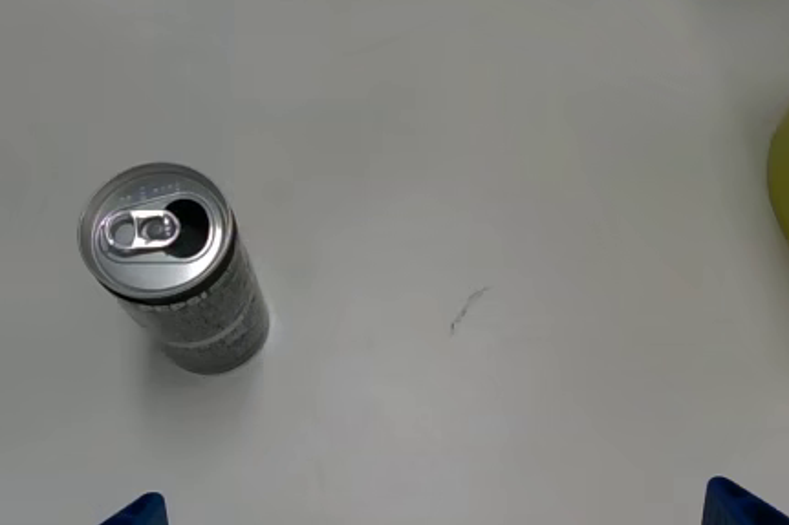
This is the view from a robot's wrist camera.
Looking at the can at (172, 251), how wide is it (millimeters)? roughly 51 mm
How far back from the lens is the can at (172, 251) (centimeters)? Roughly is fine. roughly 25 cm
